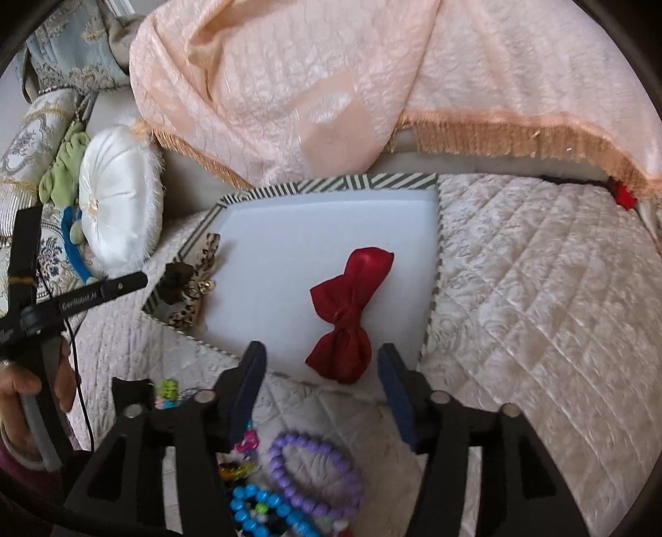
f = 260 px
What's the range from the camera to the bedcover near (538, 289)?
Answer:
153 mm
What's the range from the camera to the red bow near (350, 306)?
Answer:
187 mm
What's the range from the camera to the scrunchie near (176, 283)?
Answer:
282 mm
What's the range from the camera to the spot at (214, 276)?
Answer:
312 mm
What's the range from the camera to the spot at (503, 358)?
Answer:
141 mm
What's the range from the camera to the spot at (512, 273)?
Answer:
173 mm
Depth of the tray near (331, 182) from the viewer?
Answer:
292 mm
